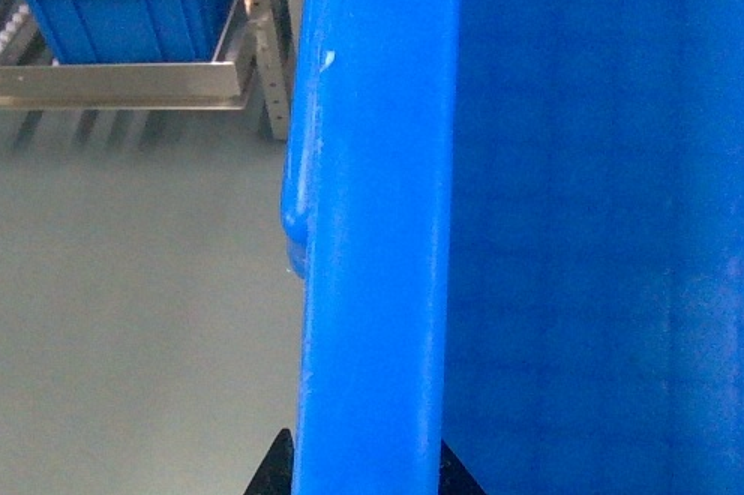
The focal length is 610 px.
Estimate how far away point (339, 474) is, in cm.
6.6
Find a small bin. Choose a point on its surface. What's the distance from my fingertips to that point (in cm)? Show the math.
Where the fingertips would meet: at (348, 454), depth ≈ 10.0 cm
Small bin: at (125, 11), depth ≈ 106.7 cm
Ahead = object depth − fingertip depth = 106.7 − 10.0 = 96.7 cm
Right of the fingertips ≈ -31.0 cm
Down from the fingertips ≈ -56.7 cm
Distance = √(ahead² + right² + down²) = √(96.7² + (-31.0)² + (-56.7)²) = 116.3 cm
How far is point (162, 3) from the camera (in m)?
1.050
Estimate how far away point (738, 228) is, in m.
0.220
